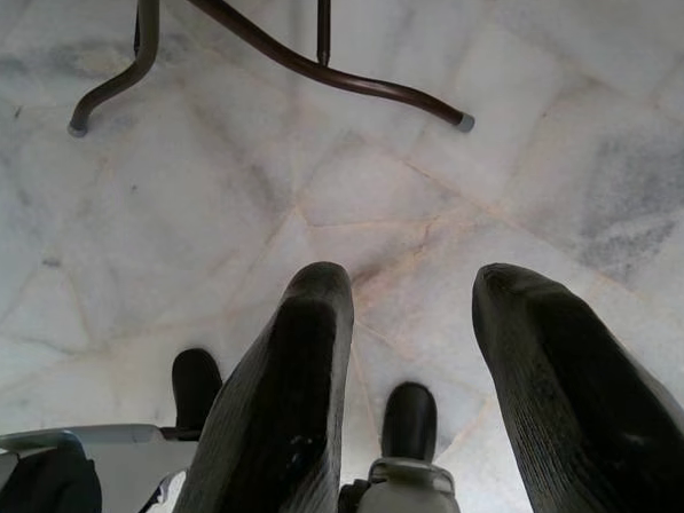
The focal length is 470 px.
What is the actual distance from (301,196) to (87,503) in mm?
475

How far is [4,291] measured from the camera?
2.501ft

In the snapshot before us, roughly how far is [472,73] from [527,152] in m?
0.150

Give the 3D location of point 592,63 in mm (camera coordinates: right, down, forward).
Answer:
(379, -292, 681)

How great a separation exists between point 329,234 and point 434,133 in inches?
8.73

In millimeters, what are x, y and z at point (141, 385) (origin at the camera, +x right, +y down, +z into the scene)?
(-303, 195, 703)

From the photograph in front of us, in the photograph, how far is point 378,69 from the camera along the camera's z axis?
723 millimetres

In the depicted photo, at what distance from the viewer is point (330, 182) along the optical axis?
709 millimetres

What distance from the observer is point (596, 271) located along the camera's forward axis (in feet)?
2.088

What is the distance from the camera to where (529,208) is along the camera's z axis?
661 millimetres

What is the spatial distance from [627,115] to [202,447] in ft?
2.550

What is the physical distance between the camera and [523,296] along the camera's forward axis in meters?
0.078

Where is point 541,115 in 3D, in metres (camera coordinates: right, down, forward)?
(0.298, -0.211, 0.678)

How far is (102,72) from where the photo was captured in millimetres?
807

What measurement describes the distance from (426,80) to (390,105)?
69 mm

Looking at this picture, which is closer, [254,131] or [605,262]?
[605,262]

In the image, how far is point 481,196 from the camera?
67.2 centimetres

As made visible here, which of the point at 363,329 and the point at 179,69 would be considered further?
the point at 179,69

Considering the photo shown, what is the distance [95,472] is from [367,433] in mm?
371

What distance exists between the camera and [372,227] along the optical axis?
0.689 metres
